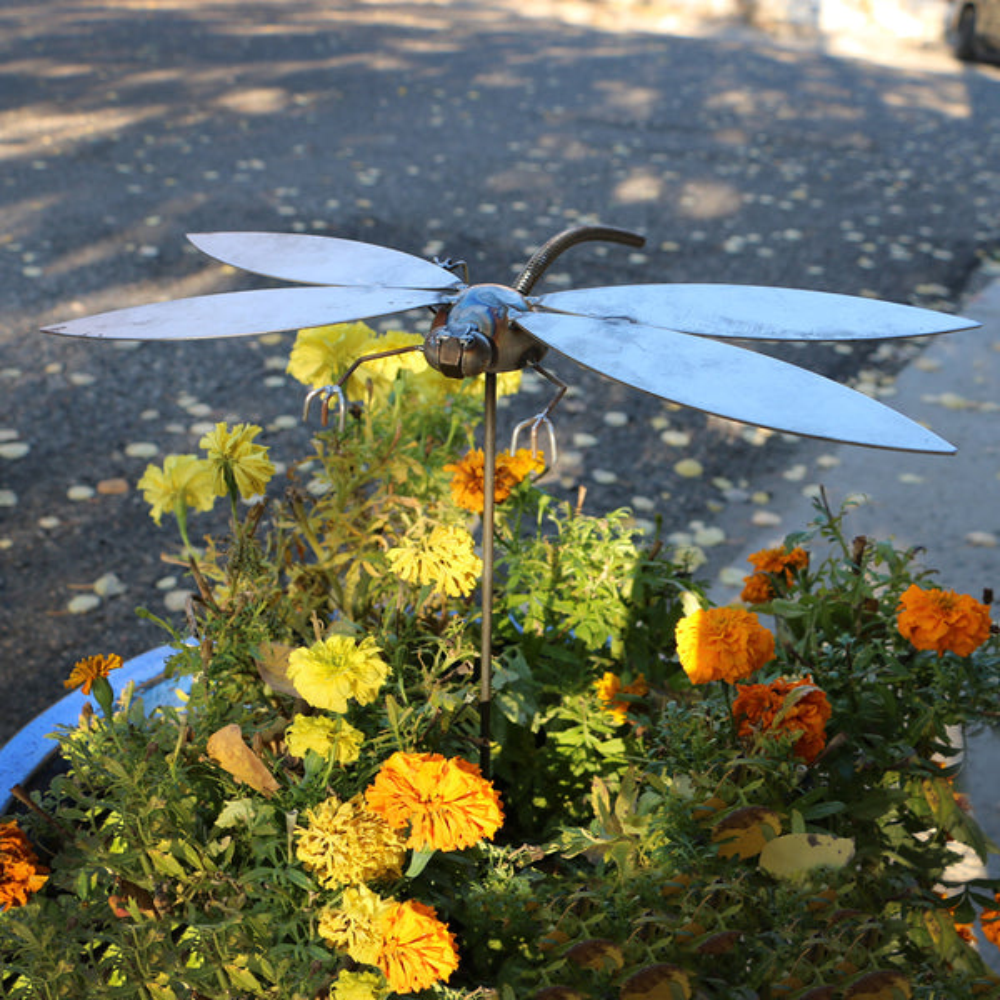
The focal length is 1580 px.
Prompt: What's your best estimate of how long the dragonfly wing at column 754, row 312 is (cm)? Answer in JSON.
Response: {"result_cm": 20.3}

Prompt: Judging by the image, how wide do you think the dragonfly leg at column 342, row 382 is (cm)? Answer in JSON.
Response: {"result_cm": 2.2}

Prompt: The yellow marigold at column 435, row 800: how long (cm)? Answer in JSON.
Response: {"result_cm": 6.4}

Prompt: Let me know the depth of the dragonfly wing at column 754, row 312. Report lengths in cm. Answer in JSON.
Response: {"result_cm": 71.8}

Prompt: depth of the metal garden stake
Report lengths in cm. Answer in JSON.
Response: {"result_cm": 71.4}

